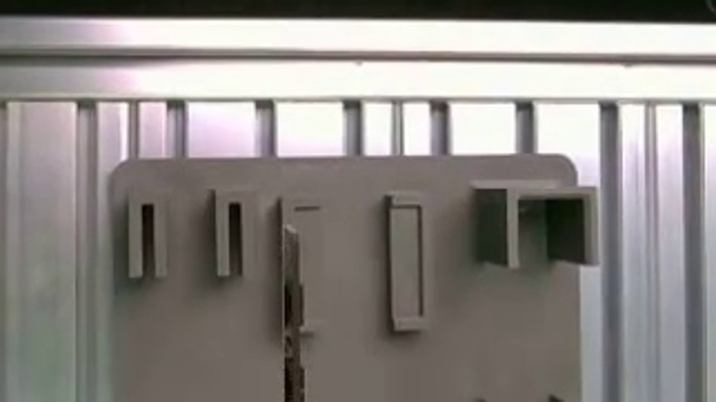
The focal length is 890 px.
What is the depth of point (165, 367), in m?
0.38
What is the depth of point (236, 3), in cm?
120.4
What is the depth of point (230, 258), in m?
0.38
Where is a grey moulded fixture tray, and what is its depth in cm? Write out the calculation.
Position in the image: (443, 263)
Opposite edges: (117, 385), (579, 378)
Apparent size = sqrt((579 - 117)**2 + (385 - 378)**2) = 462 px
Actual size ~ 20.6 cm
Depth = focal length * actual size / apparent size = 890 * 20.6 / 462 = 39.7 cm
